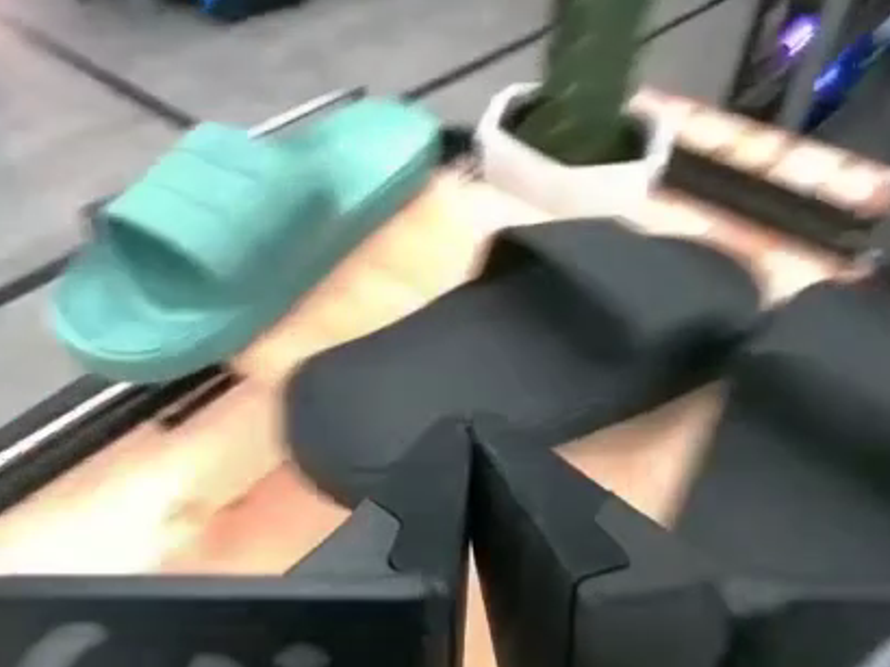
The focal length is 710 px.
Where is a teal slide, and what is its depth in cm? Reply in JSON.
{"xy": [222, 235], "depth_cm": 31.6}
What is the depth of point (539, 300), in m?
0.31
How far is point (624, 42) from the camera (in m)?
0.46
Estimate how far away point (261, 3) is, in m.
3.44
